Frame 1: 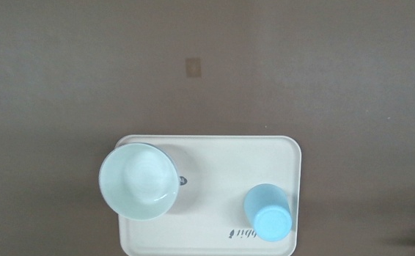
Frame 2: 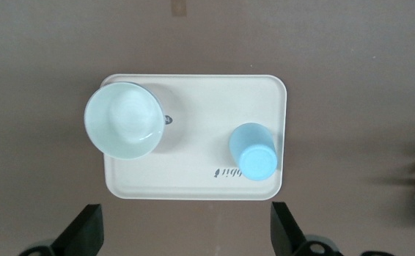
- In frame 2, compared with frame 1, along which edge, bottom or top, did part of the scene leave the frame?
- top
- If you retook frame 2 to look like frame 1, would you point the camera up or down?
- up
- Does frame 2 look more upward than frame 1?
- no
